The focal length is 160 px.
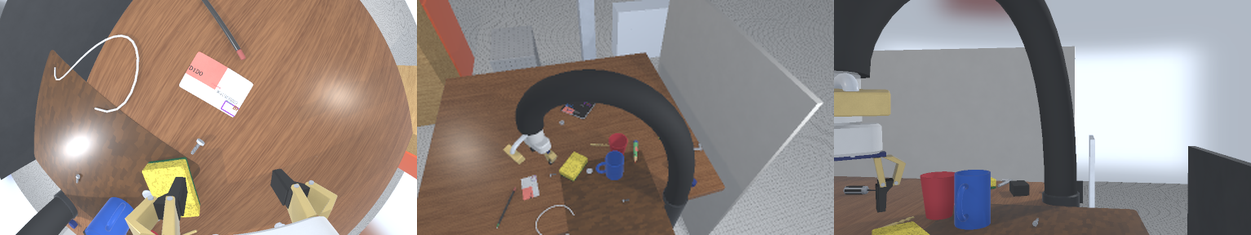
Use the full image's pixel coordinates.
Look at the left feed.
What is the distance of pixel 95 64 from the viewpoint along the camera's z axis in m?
0.197

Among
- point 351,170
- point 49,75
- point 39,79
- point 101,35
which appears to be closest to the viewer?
point 49,75

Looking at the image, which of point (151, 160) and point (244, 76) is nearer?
point (244, 76)

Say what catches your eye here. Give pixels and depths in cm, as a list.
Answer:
- card (216, 84): 20.2 cm
- pen (225, 29): 18.0 cm
- coin (146, 193): 23.9 cm
- sponge (165, 177): 19.7 cm
- cap (73, 224): 27.5 cm
- bolt (197, 145): 21.2 cm

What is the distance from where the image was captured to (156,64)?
19.8 centimetres

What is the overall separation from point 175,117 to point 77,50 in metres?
0.575

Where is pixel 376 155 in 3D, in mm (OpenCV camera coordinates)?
(437, 99, 226)

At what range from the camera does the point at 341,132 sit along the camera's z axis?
21.4 centimetres

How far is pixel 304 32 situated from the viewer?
0.182 meters

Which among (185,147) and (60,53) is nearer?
(185,147)

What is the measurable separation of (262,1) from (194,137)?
226mm

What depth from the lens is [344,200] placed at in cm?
25.2

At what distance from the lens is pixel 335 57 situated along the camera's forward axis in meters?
0.187

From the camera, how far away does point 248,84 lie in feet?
0.659

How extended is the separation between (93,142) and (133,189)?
11.1 cm

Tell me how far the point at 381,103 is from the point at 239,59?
360 mm

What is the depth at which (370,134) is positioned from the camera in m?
0.214

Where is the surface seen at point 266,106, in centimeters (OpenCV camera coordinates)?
(8.2, -1.5, 20.7)
